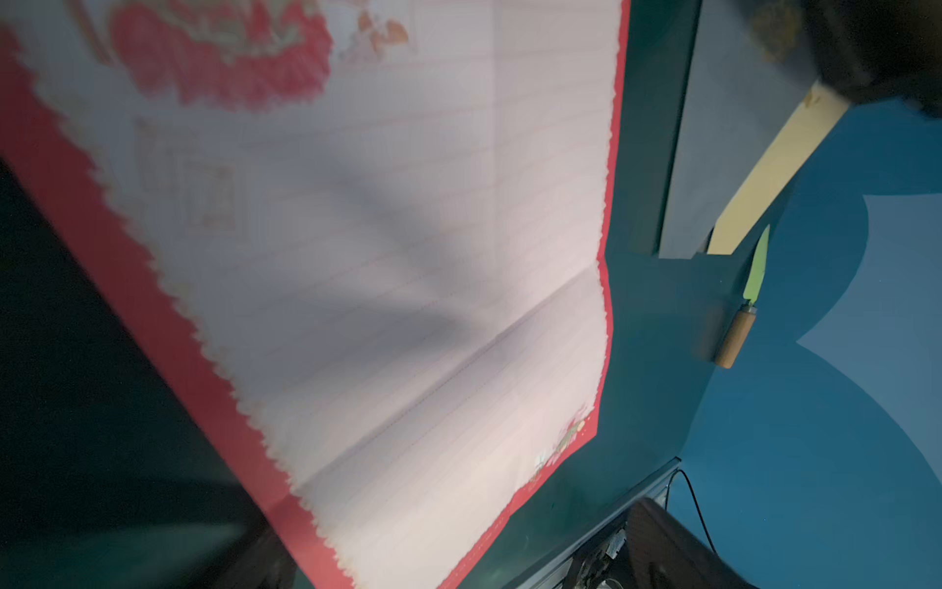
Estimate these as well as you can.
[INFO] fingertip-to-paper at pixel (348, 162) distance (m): 0.088
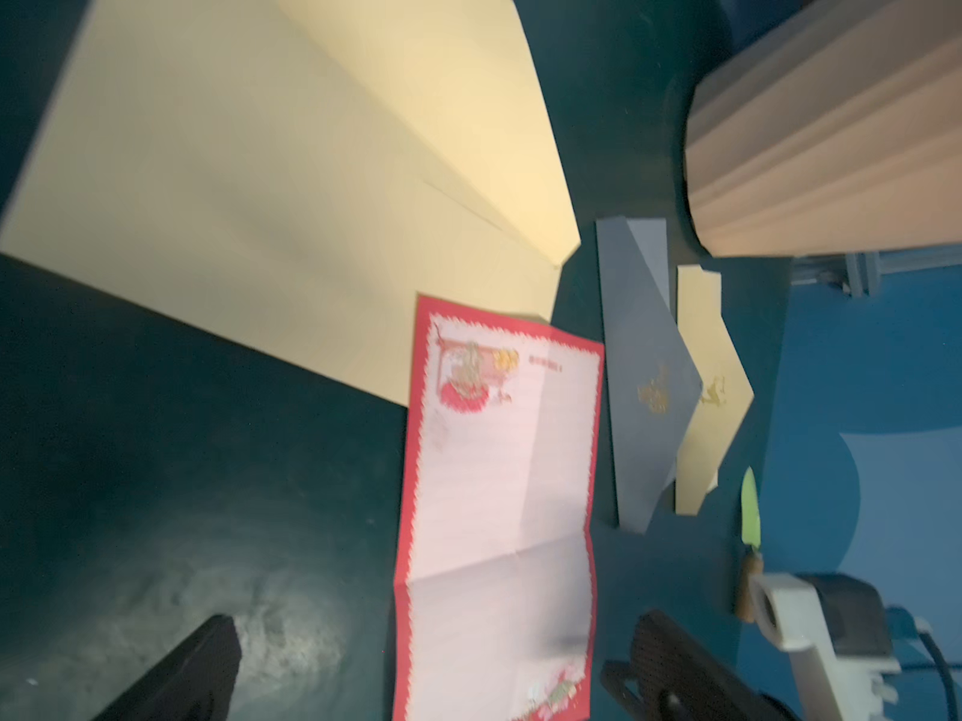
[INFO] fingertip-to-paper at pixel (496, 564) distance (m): 0.141
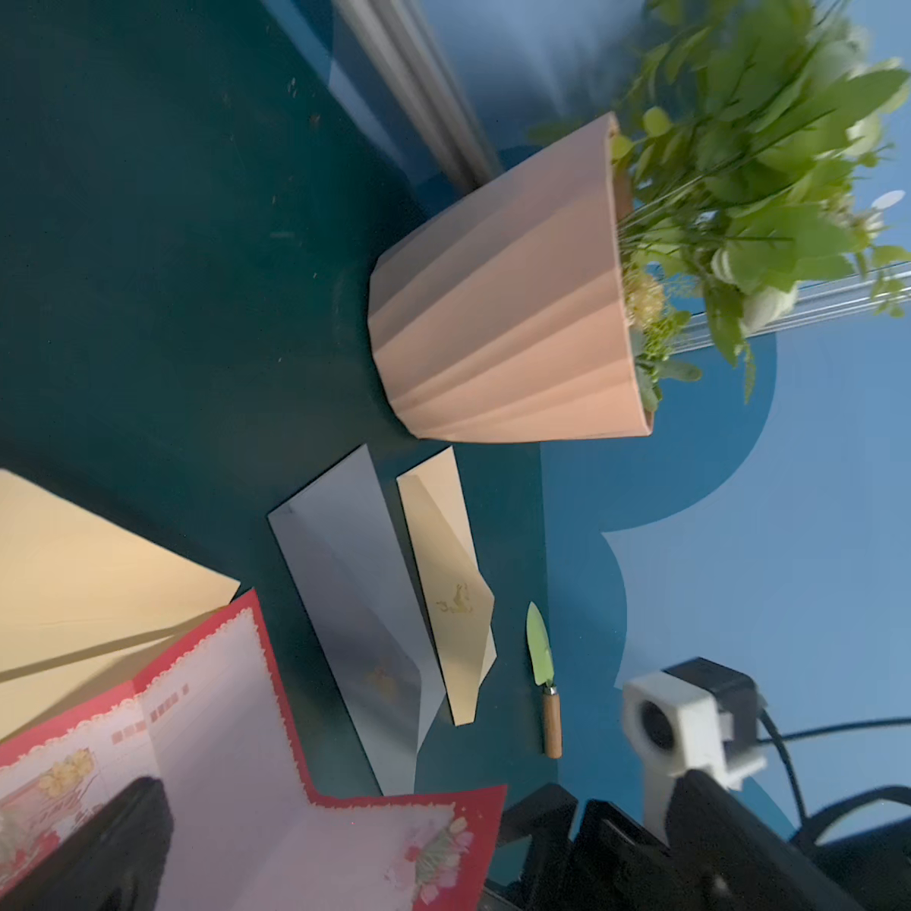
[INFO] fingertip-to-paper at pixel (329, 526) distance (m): 0.240
